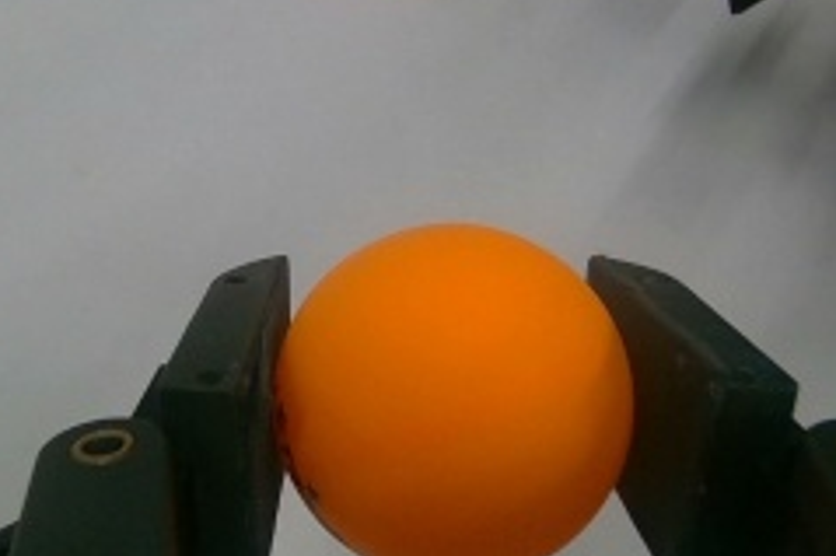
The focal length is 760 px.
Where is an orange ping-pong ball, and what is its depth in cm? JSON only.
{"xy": [456, 382], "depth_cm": 7.8}
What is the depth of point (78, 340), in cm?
20.4
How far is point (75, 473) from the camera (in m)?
0.067
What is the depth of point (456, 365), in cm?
7.8
